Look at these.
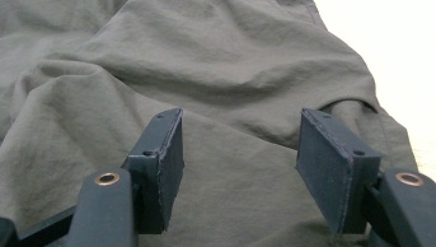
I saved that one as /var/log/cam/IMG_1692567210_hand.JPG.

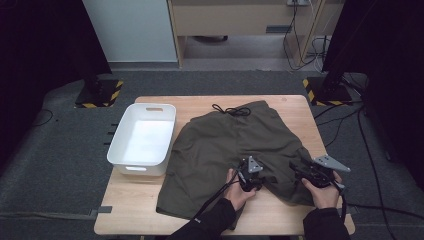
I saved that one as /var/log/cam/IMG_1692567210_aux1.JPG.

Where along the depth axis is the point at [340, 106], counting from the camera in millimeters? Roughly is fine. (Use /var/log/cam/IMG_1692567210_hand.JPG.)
181
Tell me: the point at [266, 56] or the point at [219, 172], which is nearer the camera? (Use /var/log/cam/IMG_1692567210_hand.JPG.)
point at [219, 172]
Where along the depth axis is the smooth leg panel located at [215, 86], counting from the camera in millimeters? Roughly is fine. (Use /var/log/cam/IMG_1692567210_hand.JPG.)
205
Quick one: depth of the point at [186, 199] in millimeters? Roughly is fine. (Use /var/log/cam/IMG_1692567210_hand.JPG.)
159
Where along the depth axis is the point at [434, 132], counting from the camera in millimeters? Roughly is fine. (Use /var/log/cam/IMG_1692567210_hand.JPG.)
182
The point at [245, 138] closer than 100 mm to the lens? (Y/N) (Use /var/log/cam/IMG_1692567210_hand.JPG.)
N
